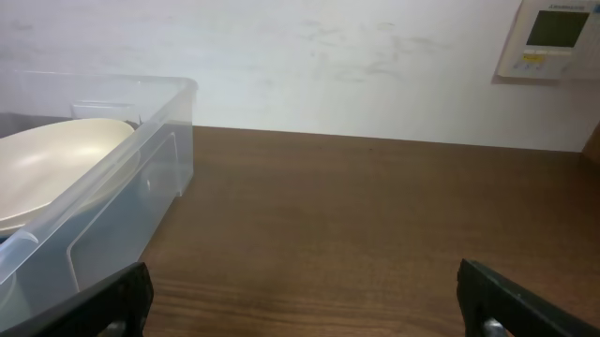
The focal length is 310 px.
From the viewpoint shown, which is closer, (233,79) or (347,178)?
(347,178)

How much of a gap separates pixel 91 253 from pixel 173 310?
0.087m

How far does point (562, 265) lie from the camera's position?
341 millimetres

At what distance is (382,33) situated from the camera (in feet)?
1.744

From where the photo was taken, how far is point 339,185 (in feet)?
1.509

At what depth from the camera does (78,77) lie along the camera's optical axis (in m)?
0.411

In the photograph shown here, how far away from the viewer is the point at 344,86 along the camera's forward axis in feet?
1.913

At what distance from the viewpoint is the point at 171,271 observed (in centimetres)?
30.4

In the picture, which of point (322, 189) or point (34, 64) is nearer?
point (322, 189)

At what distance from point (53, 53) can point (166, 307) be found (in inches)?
23.20

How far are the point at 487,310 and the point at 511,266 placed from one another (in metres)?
0.332

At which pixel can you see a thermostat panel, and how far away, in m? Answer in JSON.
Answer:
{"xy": [549, 37], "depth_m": 0.508}

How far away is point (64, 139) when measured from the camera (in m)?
0.396

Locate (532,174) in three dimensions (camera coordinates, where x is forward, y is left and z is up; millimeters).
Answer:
(524, -408, -12)

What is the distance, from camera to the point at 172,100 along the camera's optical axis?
1.113 ft

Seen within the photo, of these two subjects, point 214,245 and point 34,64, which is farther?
point 34,64

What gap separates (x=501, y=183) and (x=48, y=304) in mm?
574

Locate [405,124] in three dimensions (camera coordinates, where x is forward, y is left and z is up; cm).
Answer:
(61.1, -21.8, 8.8)
